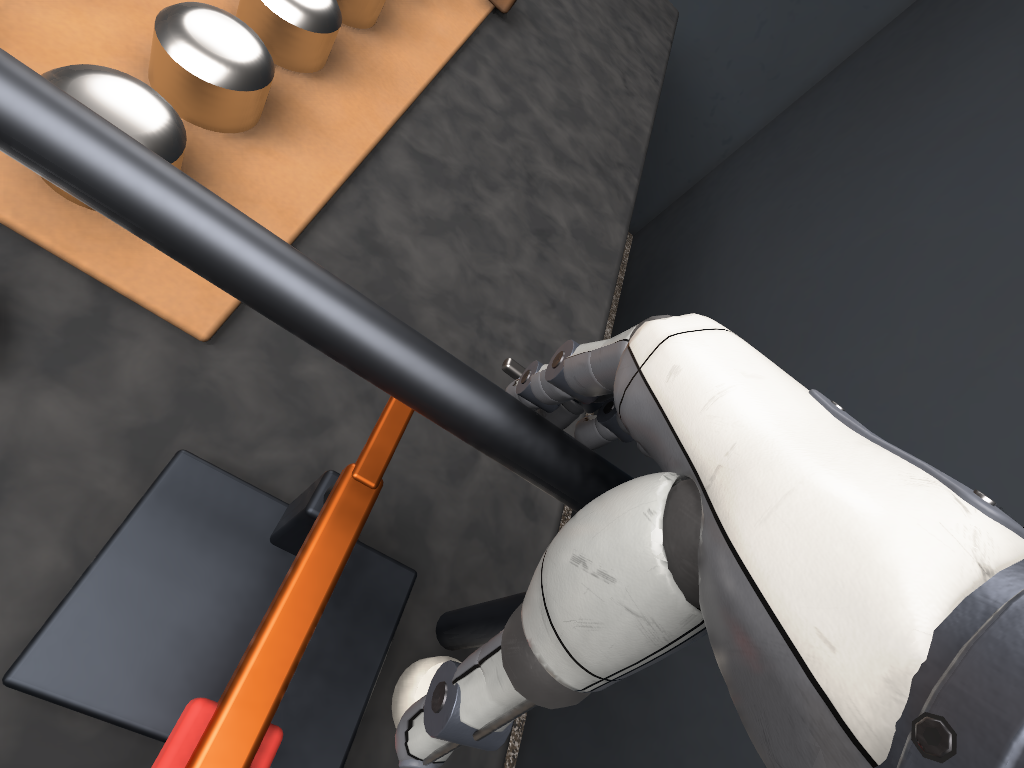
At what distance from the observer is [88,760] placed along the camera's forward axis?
11.56 inches

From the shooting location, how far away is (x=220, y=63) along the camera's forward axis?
1.461 ft

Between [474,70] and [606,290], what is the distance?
1.162ft

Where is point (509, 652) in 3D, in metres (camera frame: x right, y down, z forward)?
(-0.001, 0.056, 0.119)

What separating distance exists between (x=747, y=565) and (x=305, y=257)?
159 mm

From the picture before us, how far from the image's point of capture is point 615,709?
1.001 m

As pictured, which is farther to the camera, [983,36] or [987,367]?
[983,36]

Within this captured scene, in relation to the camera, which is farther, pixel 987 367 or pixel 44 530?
pixel 987 367

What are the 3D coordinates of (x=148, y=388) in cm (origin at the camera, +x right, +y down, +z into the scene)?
(-24.3, 0.3, 38.2)

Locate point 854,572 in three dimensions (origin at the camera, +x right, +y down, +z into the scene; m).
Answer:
(0.041, 0.022, 0.068)

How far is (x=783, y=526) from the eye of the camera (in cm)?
7.6

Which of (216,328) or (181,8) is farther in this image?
(181,8)

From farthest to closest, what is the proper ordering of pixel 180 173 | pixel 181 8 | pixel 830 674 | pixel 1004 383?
pixel 1004 383, pixel 181 8, pixel 180 173, pixel 830 674

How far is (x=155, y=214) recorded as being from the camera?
6.44 inches

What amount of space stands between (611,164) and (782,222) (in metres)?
0.760

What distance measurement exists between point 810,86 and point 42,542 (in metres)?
2.072

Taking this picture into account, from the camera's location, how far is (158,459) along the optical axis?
0.368m

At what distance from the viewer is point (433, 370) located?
19.3cm

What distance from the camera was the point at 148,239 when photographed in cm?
16.9

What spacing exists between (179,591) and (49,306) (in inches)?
8.08

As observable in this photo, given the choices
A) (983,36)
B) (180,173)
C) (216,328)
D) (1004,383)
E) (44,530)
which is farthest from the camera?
(983,36)

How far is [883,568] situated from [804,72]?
6.765 feet

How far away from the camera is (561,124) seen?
85.5cm
